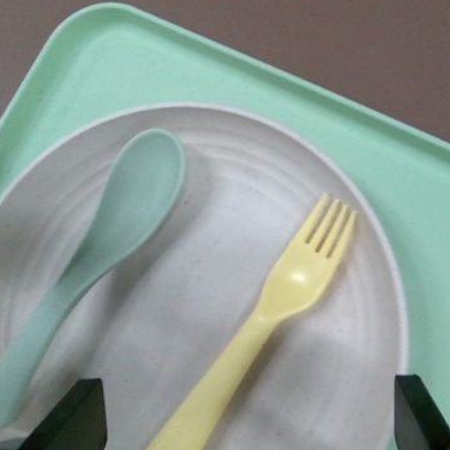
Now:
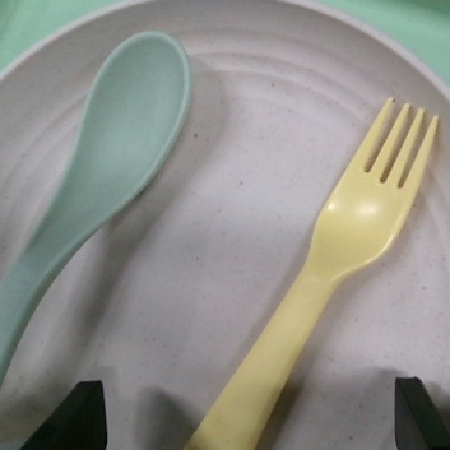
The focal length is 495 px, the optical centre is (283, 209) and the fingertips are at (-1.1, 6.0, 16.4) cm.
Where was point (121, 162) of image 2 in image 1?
[131, 219]
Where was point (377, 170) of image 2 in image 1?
[314, 243]
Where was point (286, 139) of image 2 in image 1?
[252, 212]
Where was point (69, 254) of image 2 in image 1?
[88, 286]
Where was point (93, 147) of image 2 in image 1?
[111, 206]
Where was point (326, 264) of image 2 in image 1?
[271, 308]
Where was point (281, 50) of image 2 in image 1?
[252, 148]
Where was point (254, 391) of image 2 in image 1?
[212, 395]
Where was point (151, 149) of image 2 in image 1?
[153, 212]
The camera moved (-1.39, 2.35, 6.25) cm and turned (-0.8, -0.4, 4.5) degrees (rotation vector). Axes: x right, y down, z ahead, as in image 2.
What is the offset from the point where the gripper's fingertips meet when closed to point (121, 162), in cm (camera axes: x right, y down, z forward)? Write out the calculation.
Match in image 1: (131, 219)
Lens distortion: small
Without the rotation = (131, 219) rotated by (0.8, 0.4, -4.5) degrees = (136, 224)
Parallax in y = 224 - 162 = 62 px
Pixels from centre = 224 - 209 = 15 px
Depth = (focal length * move down - pixels from centre * move ahead) / parallax = (495 * 2.35 - 15 * 6.25) / 62 = (1163.25 - 93.75) / 62 = 1069.5 / 62 = 17.2 cm
Right of the camera = (x - centre x) * depth / focal length = (121 - 283) * 17.2 / 495 = -5.6 cm
Down from the camera = (y - centre y) * depth / focal length = (162 - 209) * 17.2 / 495 = -1.6 cm
From the fingertips = (right, down, depth) - fingertips = (-5.6, -1.6, 17.2) - (-1.1, 6.0, 16.4) = (-4.5, -7.6, 0.8) cm
Between the fingers? no
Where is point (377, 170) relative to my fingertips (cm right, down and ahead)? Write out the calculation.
Match in image 1: (314, 243)
Lens distortion: small
Without the rotation = (314, 243) rotated by (0.8, 0.4, -4.5) degrees = (320, 233)
Parallax in y = 233 - 170 = 63 px
Pixels from centre = 233 - 209 = 24 px
Depth = (focal length * move down - pixels from centre * move ahead) / parallax = (495 * 2.35 - 24 * 6.25) / 63 = (1163.25 - 150) / 63 = 1013.25 / 63 = 16.1 cm
Right of the camera = (x - centre x) * depth / focal length = (377 - 283) * 16.1 / 495 = 3.1 cm
Down from the camera = (y - centre y) * depth / focal length = (170 - 209) * 16.1 / 495 = -1.3 cm
From the fingertips = (right, down, depth) - fingertips = (3.1, -1.3, 16.1) - (-1.1, 6.0, 16.4) = (4.2, -7.3, -0.3) cm
Between the fingers? no
